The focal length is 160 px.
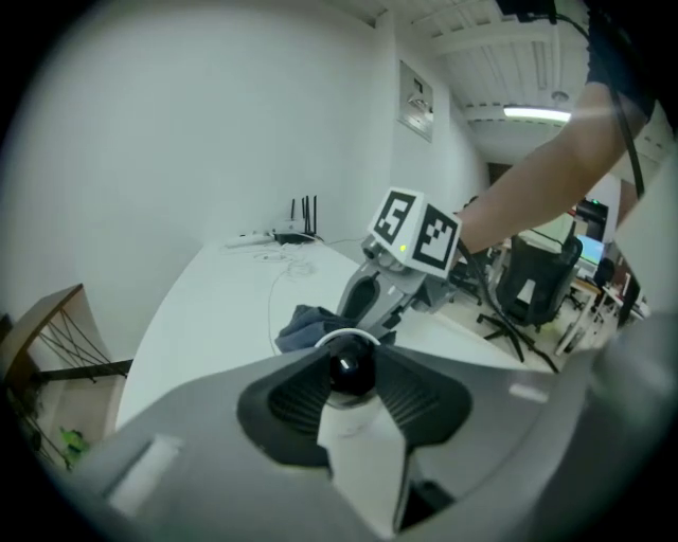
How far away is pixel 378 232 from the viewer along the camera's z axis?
16.4cm

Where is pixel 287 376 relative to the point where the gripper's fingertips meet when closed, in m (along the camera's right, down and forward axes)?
(-0.036, -0.001, -0.044)

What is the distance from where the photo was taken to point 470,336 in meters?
0.25

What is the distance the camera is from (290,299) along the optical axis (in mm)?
348

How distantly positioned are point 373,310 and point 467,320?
1739mm

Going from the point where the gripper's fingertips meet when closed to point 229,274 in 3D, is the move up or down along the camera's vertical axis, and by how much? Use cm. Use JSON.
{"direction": "up", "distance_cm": 3.7}

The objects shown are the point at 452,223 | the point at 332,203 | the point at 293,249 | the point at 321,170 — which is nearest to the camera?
the point at 452,223

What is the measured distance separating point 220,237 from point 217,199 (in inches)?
8.13

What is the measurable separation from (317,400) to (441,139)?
6.233 feet

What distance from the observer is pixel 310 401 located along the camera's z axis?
0.08 meters

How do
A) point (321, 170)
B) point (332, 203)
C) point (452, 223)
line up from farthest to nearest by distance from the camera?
point (332, 203)
point (321, 170)
point (452, 223)

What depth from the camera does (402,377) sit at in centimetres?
8.1

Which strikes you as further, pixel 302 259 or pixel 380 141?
pixel 380 141

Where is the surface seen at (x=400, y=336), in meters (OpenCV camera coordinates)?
(0.100, 0.119, 0.263)

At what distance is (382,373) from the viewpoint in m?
0.10

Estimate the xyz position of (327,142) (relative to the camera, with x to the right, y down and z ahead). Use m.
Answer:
(-0.108, -0.805, 0.849)

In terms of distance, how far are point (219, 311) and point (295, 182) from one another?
0.84 m

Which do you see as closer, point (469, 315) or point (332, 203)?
point (332, 203)

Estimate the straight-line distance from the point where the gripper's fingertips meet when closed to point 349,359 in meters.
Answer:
0.02

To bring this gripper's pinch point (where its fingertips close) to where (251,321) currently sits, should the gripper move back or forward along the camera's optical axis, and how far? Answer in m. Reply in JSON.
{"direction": "forward", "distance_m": 0.160}

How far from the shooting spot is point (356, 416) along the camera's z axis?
0.462ft

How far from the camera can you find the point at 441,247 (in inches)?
5.20

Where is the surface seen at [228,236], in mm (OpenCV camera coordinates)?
(-649, -183, 763)

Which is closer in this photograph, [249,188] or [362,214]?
[249,188]

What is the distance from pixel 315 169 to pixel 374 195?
45.8 centimetres

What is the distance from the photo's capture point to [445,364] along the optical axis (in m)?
0.07

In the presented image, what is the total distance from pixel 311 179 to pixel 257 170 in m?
0.32
